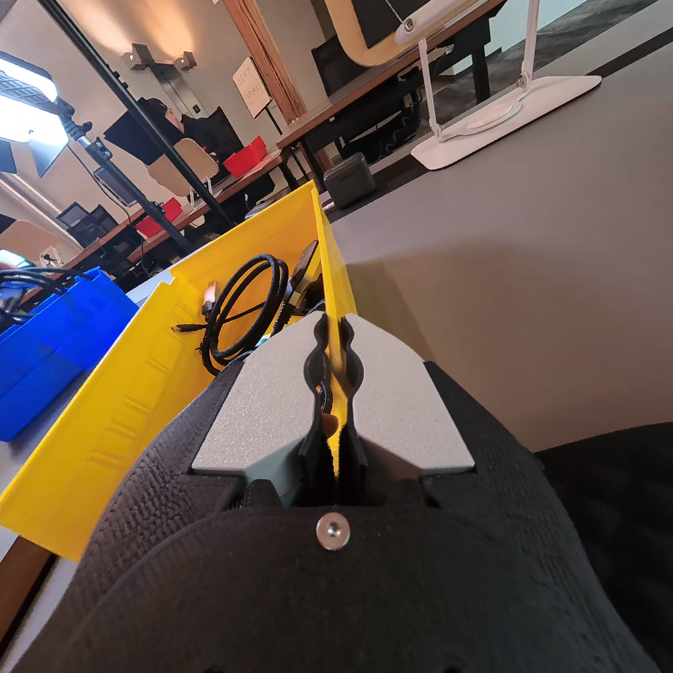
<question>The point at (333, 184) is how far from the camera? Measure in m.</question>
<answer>The point at (333, 184) sits about 0.471 m away.</answer>
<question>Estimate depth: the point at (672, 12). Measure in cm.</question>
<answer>That's 39.7 cm.</answer>
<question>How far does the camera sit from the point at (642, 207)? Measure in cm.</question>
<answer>The point at (642, 207) sits about 20.8 cm away.</answer>
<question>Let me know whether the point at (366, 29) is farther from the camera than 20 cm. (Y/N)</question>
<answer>Y</answer>
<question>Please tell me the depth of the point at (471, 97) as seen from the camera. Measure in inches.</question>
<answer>The depth is 113.7 in.</answer>
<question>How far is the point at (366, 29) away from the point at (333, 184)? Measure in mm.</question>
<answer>I'd say 181 mm.</answer>
